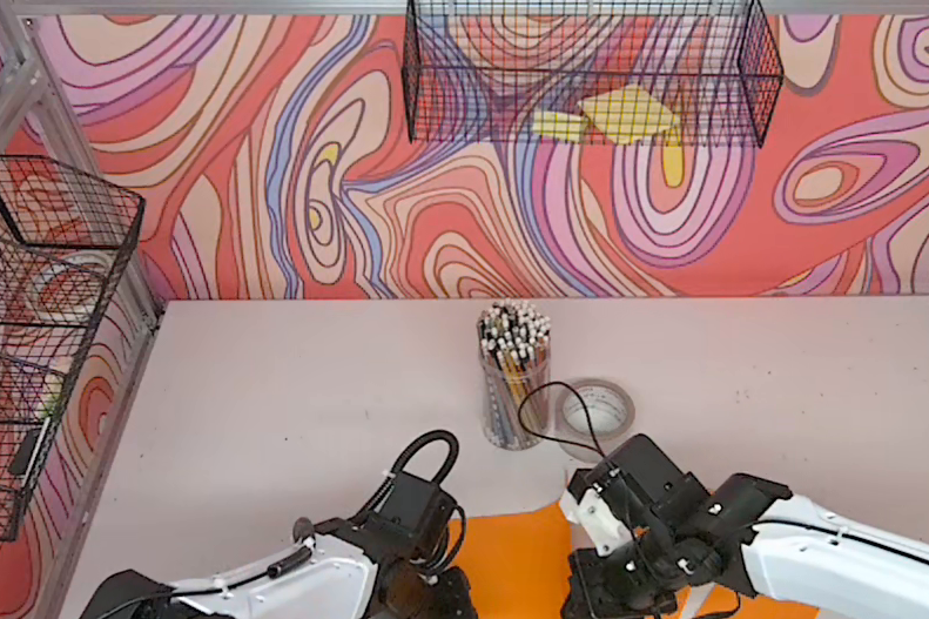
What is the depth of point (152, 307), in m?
1.243
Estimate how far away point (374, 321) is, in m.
1.255
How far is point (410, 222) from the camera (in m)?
1.170
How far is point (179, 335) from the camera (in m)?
1.242
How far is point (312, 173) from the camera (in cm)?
111.4
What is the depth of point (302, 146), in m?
1.080
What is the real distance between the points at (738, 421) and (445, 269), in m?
0.459
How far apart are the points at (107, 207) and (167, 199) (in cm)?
27.2
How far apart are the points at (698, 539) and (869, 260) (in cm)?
77.1
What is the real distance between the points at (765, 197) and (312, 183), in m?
0.598
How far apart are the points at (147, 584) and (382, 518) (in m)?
0.268
